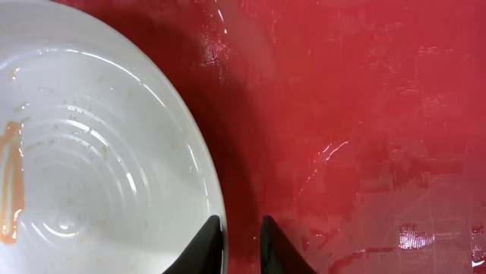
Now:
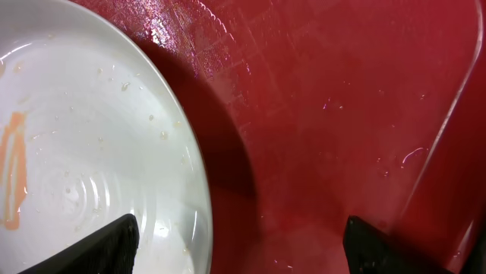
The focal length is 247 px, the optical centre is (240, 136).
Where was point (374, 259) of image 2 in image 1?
on the gripper
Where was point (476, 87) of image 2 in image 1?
out of view
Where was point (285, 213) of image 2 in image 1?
out of view
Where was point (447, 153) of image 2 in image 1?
out of view
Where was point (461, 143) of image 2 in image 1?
out of view
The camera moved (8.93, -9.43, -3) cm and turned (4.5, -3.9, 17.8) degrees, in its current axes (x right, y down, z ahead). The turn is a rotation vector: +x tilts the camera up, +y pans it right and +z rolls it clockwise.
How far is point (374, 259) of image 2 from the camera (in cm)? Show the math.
Same point in image 1: it moves with the camera, so can't triangulate
Estimated depth ≈ 7.4 cm
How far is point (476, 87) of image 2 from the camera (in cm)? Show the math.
Same point in image 1: out of view, so can't triangulate
Estimated depth ≈ 8.4 cm
